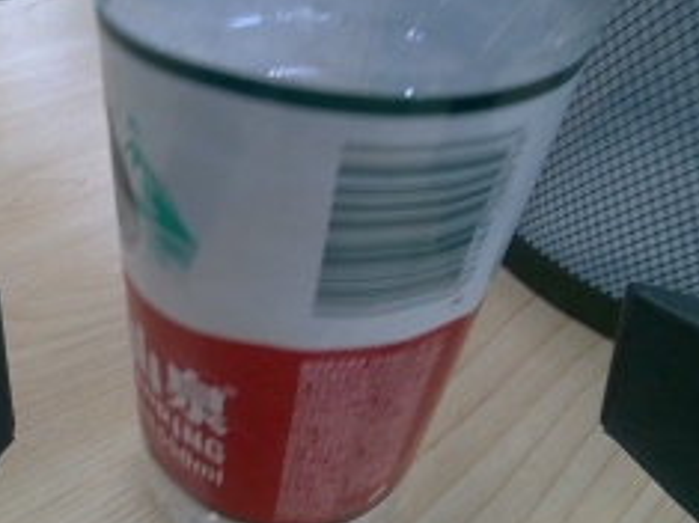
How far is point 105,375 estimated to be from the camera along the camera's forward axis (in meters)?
0.183

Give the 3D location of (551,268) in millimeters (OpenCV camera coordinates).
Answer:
(69, 3, 242)

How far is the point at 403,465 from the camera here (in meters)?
0.126

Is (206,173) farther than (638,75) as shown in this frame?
No

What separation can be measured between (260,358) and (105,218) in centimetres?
16.8

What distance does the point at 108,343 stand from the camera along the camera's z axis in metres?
0.192

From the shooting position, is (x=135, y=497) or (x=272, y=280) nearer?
(x=272, y=280)

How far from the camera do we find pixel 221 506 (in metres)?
0.120

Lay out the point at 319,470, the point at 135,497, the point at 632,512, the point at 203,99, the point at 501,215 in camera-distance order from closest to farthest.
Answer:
the point at 203,99, the point at 501,215, the point at 319,470, the point at 135,497, the point at 632,512

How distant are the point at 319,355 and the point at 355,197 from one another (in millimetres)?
26

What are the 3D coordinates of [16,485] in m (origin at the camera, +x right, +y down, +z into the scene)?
(-0.085, 0.058, 0.152)

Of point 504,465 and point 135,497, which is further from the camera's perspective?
point 504,465

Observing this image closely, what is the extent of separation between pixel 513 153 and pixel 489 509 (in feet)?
0.429

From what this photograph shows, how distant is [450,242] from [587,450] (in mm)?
145

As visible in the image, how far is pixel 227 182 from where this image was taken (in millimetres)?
71

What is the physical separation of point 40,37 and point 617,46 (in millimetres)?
281

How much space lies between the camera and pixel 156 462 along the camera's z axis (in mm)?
129

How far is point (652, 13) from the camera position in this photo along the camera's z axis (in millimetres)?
199

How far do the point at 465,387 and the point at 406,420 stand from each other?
10.4 centimetres

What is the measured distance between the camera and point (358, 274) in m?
0.080

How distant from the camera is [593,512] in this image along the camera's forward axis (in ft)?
0.613

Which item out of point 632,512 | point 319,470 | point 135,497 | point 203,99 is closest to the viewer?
point 203,99

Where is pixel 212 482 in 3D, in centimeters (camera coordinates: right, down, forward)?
(-2.5, 4.1, 11.5)
